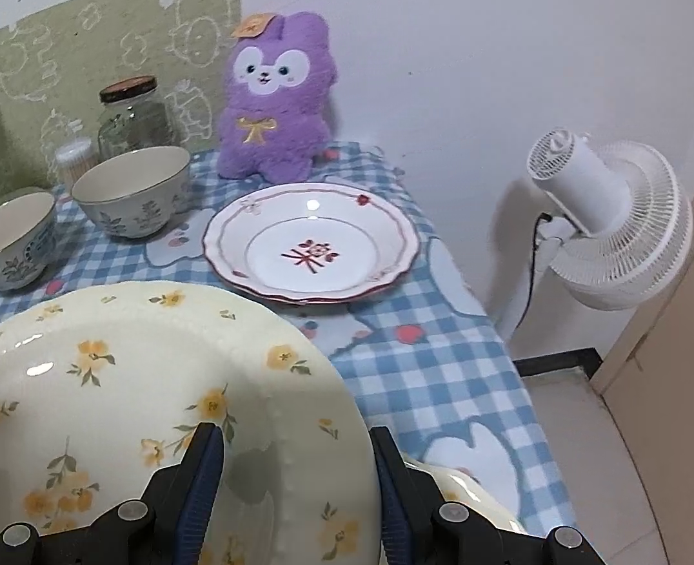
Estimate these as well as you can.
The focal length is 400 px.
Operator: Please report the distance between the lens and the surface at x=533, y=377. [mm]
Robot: 1172 mm.
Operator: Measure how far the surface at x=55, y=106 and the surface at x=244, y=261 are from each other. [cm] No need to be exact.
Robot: 41 cm.
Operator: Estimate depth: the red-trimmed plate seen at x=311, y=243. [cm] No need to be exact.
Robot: 36 cm.
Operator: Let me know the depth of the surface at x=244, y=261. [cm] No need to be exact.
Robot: 33 cm.
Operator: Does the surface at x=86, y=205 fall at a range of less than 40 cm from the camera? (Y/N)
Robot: Y.
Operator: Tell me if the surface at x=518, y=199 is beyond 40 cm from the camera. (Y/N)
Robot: Y.
